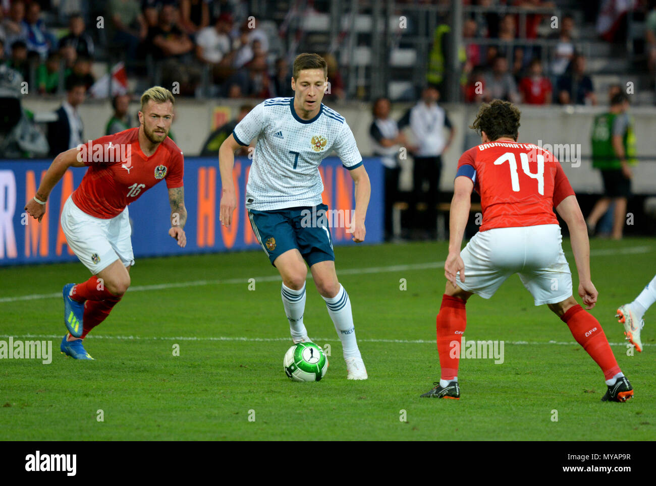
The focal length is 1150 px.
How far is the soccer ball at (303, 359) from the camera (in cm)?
749.6
